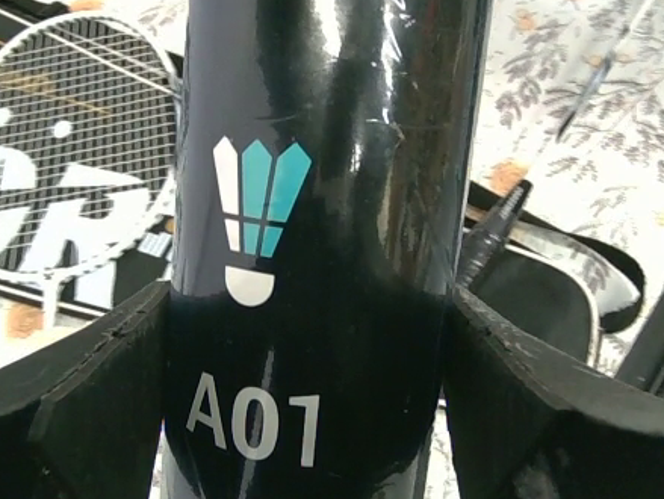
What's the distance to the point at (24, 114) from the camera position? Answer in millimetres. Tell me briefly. Looks like 464mm.
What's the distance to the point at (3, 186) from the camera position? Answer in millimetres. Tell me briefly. Looks like 446mm.
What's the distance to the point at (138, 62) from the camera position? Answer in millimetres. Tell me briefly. Looks like 471mm.
